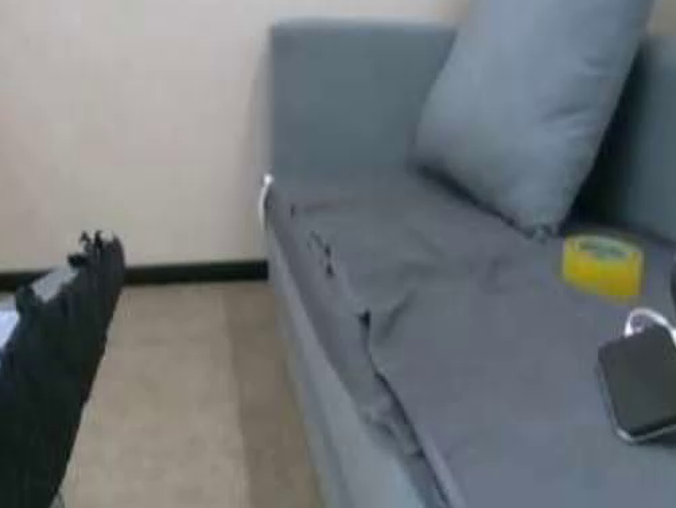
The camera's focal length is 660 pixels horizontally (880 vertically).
| pixel 147,185 camera depth | 187 cm. |
| pixel 27,413 distance to camera | 9 cm. |
| distance camera to pixel 244,433 | 129 cm. |
| depth at pixel 542,430 | 64 cm. |
